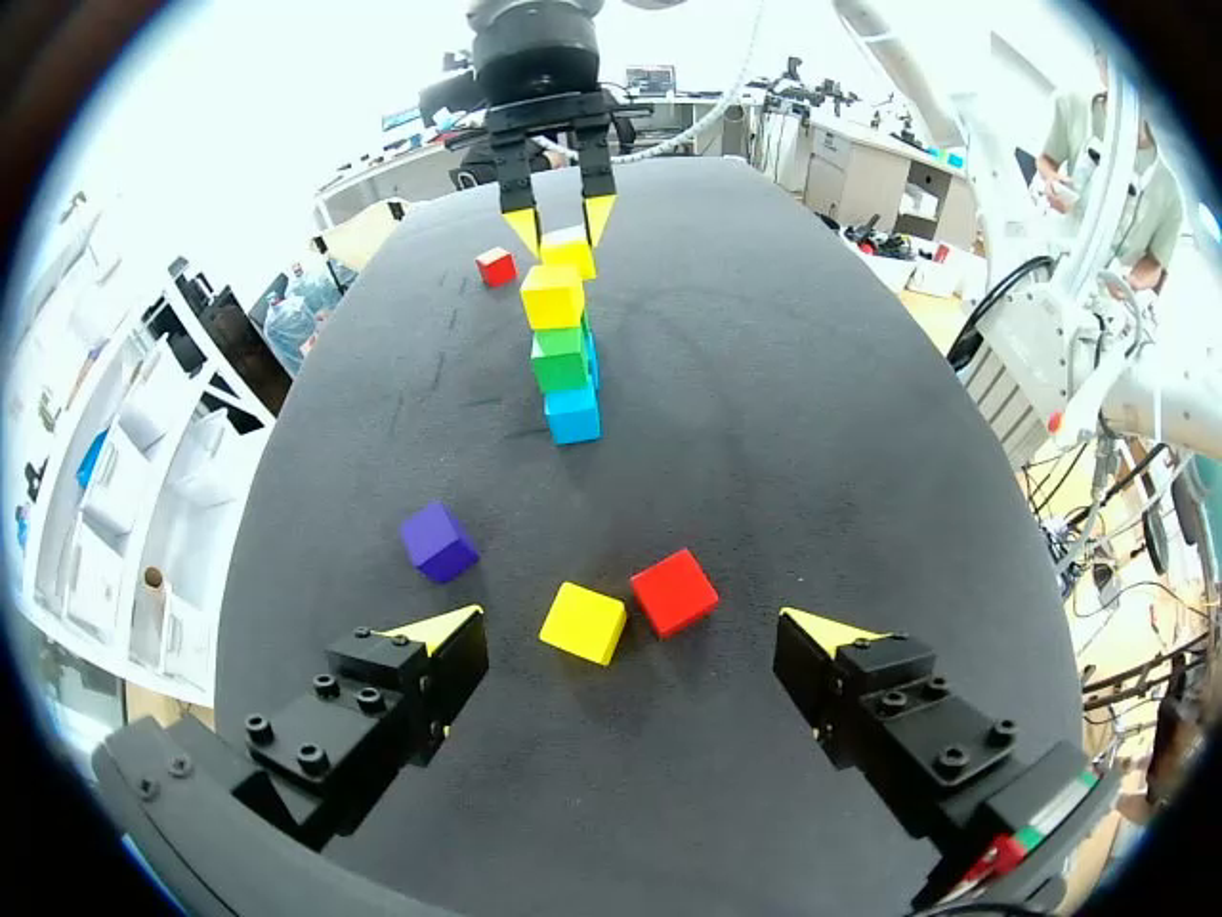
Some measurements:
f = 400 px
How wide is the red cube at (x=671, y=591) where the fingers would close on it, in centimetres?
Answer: 3.4 centimetres
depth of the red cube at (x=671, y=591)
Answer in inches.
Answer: 7.0 inches
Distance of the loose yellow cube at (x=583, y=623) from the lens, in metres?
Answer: 0.172 metres
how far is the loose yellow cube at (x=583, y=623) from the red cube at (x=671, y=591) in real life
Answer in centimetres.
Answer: 4.3 centimetres
